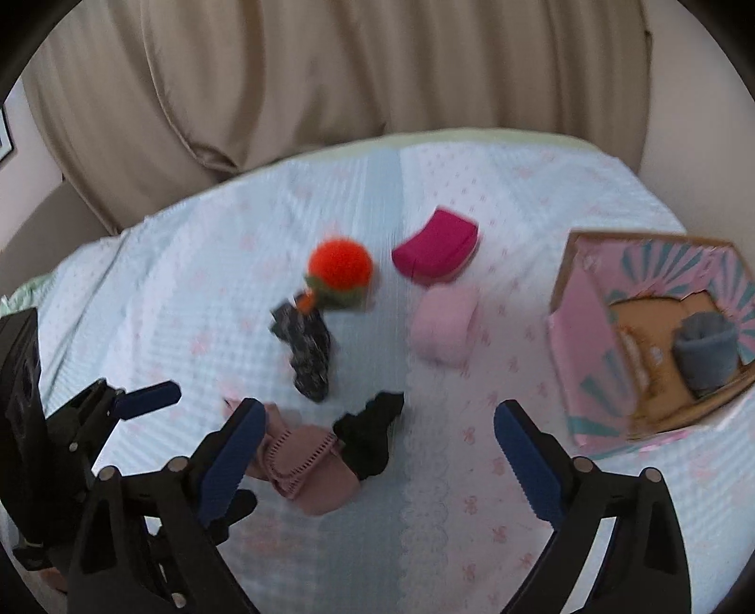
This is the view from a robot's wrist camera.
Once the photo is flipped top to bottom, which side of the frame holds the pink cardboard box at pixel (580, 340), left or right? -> Right
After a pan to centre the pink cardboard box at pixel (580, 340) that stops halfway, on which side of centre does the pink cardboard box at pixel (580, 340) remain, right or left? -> Right
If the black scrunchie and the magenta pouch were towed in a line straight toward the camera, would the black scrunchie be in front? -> Yes
